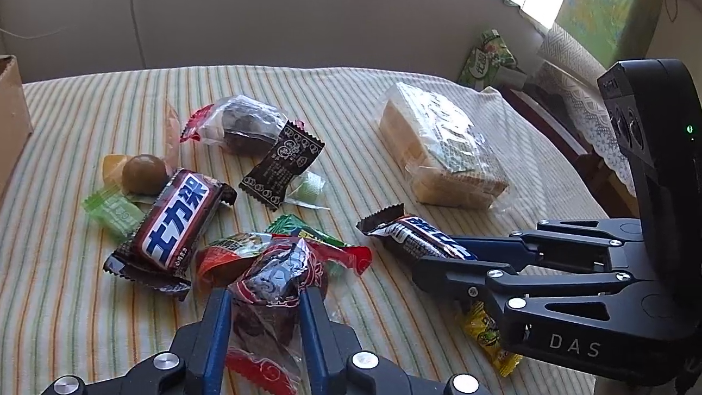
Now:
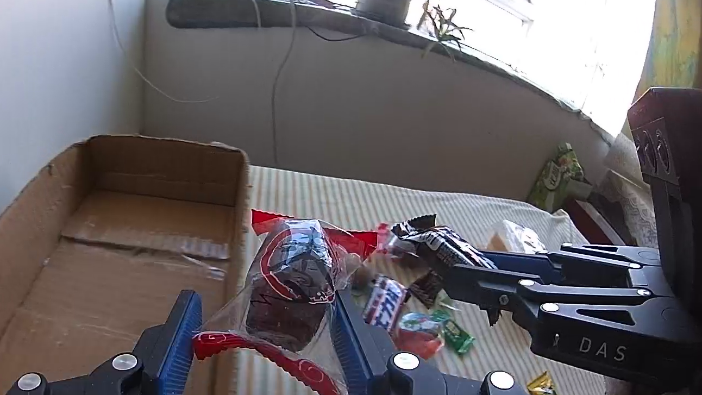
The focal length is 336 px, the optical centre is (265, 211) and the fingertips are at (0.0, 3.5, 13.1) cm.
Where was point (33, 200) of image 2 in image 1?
out of view
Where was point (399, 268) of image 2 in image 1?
[230, 160]
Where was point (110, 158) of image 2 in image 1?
out of view
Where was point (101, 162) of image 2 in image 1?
out of view
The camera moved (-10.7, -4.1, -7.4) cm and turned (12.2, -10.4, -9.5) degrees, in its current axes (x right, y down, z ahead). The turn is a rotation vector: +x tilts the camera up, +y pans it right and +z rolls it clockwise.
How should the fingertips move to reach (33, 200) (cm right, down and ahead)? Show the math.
Same point in image 1: out of view, so can't triangulate
Depth by eye ≈ 21.8 cm
Right of the camera ≈ -18.2 cm
Down from the camera ≈ -0.9 cm
Offset = (right, down, depth) - fingertips = (-18.2, -0.9, 21.8) - (0.0, 3.5, 13.1) = (-18.2, -4.4, 8.7) cm
Between the fingers? no
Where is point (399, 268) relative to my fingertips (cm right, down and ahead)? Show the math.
Same point in image 1: (230, 160)
Lens distortion: too large to triangulate
Depth by eye ≈ 29.3 cm
Right of the camera ≈ 12.5 cm
Down from the camera ≈ 5.2 cm
Offset = (right, down, depth) - fingertips = (12.5, 5.2, 29.3) - (0.0, 3.5, 13.1) = (12.5, 1.7, 16.2) cm
Between the fingers? no
